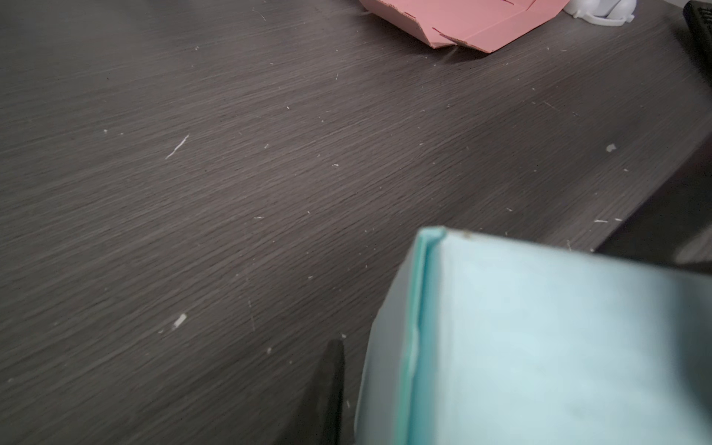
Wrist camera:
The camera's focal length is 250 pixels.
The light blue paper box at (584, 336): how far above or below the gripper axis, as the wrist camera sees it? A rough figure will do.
4 centimetres up
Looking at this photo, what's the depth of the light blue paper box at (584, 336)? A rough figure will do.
5 centimetres
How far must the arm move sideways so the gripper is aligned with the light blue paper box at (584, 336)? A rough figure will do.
5 centimetres right
